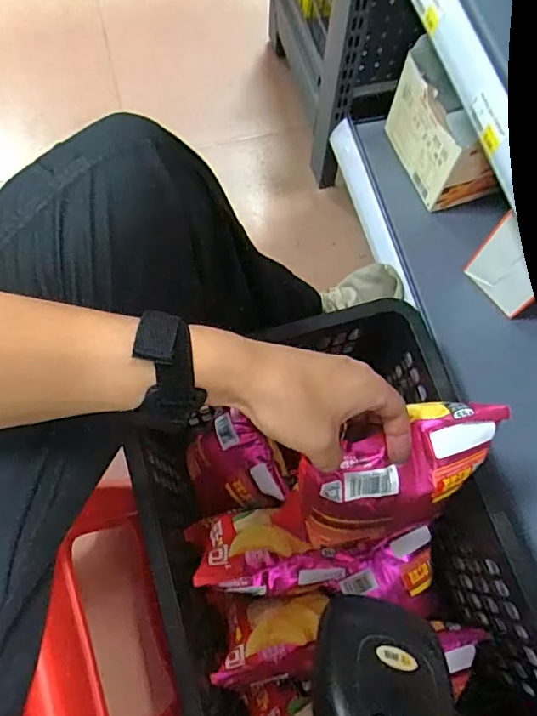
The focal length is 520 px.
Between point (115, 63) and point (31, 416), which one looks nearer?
point (31, 416)

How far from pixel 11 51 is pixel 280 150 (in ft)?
1.97

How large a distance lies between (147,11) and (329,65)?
1.745ft

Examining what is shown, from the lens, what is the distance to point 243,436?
62.0 cm

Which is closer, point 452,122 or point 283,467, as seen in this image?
point 283,467

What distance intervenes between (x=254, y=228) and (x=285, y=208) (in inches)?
2.62

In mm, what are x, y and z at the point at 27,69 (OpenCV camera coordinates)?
(-491, -588, 1069)

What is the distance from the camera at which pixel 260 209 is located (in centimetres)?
95.9

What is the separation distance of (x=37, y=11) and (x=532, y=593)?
129.4 centimetres

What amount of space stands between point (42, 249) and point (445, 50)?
489mm

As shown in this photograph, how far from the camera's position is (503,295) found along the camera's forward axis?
68.3 cm

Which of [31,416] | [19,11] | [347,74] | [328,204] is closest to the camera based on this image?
[31,416]

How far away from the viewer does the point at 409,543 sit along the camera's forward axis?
0.61 metres

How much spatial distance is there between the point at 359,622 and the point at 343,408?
0.12 metres

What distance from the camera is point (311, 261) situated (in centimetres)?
92.7

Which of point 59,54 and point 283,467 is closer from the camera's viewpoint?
point 283,467

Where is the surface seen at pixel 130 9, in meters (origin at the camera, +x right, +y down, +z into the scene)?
(-0.283, -0.713, 1.076)

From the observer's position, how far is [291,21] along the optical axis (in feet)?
3.30

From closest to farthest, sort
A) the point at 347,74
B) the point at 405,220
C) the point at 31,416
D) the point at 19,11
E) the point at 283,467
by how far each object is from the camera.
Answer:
1. the point at 31,416
2. the point at 283,467
3. the point at 347,74
4. the point at 405,220
5. the point at 19,11

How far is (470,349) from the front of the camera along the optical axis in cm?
73.5

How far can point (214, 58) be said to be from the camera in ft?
3.52

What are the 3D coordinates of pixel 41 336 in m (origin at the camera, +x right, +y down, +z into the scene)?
(-0.117, -0.011, 0.269)

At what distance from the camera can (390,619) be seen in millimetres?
274
